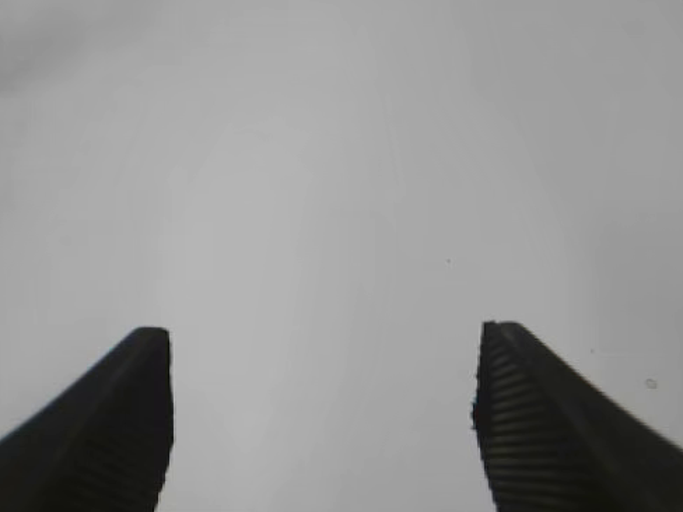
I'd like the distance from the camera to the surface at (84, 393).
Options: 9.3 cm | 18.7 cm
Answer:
9.3 cm
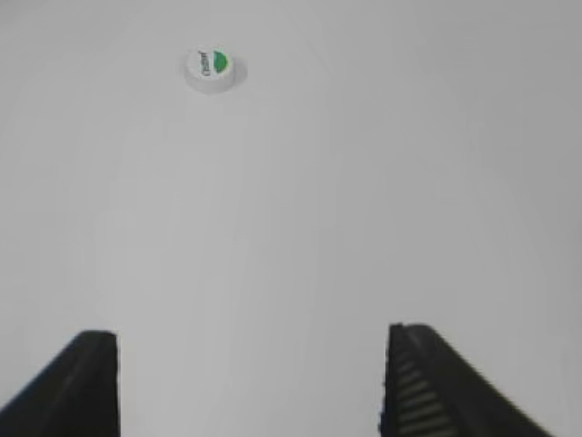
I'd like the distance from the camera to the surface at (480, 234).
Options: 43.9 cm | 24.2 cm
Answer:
43.9 cm
